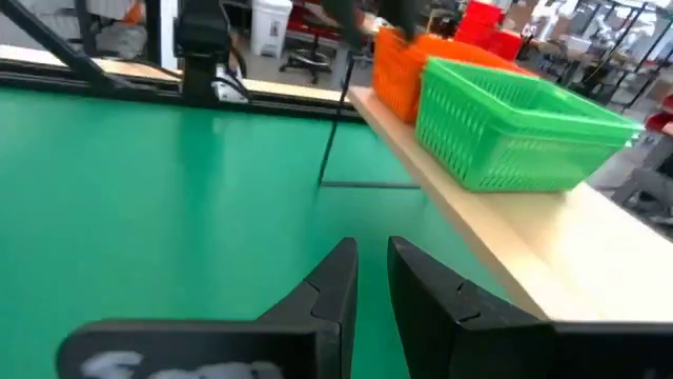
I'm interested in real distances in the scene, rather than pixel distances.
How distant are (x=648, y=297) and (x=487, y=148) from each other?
132 mm

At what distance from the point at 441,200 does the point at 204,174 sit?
312mm

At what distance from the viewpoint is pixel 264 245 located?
0.37 m

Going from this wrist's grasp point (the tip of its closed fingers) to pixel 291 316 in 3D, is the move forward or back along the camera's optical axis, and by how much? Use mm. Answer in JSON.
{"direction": "back", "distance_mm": 50}

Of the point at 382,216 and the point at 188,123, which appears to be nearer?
the point at 382,216

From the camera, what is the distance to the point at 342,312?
6.1cm

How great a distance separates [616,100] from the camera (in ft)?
15.40

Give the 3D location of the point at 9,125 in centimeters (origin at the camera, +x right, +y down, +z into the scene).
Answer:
(-40.3, -8.0, 41.4)

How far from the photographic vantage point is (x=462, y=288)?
6.9 cm

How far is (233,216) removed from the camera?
1.289ft

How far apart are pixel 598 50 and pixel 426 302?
5.84m

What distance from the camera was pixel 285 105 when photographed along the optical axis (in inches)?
25.40

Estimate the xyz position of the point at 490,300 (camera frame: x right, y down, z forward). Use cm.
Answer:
(2.9, 2.1, 6.4)

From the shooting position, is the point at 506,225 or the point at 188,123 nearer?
the point at 506,225

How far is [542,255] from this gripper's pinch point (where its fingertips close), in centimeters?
16.4

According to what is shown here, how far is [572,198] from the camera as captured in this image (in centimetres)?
30.2

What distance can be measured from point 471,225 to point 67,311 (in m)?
0.31

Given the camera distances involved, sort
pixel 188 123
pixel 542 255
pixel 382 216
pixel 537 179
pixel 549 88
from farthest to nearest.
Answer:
pixel 188 123 → pixel 382 216 → pixel 549 88 → pixel 537 179 → pixel 542 255

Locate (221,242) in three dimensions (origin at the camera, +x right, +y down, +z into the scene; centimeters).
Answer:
(-12.2, 5.4, 35.6)

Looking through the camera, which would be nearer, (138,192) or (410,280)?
(410,280)

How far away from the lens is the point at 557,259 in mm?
217

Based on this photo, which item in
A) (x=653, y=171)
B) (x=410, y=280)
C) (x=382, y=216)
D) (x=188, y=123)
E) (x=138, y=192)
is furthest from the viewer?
(x=653, y=171)

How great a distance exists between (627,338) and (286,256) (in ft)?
1.14

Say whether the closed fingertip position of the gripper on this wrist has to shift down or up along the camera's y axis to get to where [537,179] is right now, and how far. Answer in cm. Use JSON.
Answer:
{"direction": "up", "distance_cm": 2.8}

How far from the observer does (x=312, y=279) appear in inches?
2.90

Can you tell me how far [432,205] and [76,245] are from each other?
0.44 m

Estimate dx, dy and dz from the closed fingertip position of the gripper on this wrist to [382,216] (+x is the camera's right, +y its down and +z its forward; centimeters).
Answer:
(5.1, 1.6, 36.0)
